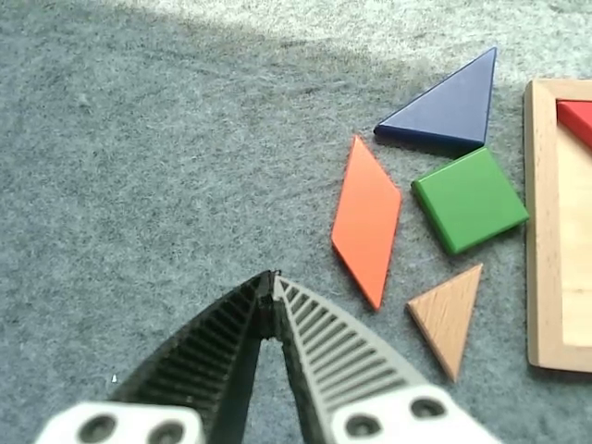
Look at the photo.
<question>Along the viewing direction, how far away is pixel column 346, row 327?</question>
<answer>around 103mm</answer>
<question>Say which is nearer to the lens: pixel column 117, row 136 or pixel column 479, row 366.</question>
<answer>pixel column 479, row 366</answer>
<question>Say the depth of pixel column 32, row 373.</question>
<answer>around 182mm</answer>
